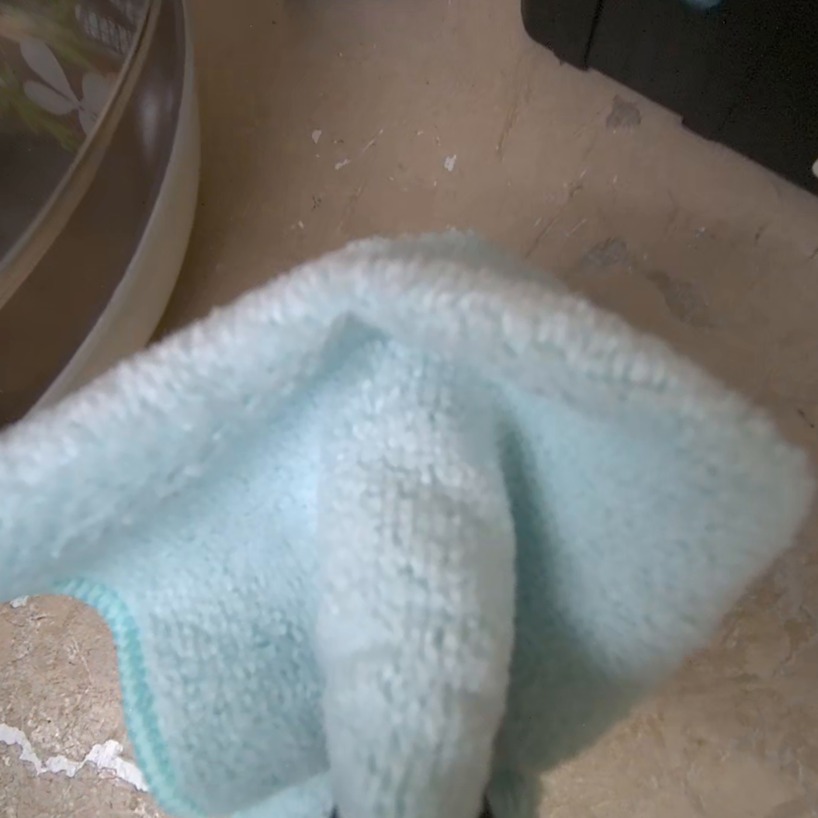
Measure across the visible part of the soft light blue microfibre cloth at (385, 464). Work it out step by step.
True size ~ 8.3 cm
Edge pixels: (155, 794), (524, 266)
Apparent size = sqrt((524 - 155)**2 + (794 - 266)**2) = 644 px
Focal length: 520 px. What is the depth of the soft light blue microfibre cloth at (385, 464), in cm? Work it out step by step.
Distance = focal length * true size / apparent size = 520 * 8.3 / 644 = 6.7 cm
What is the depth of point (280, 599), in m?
0.074
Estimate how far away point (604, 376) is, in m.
0.062
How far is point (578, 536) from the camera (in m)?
0.073
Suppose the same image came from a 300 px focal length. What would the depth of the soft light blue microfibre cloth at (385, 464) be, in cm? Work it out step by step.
Distance = focal length * true size / apparent size = 300 * 8.3 / 644 = 3.9 cm
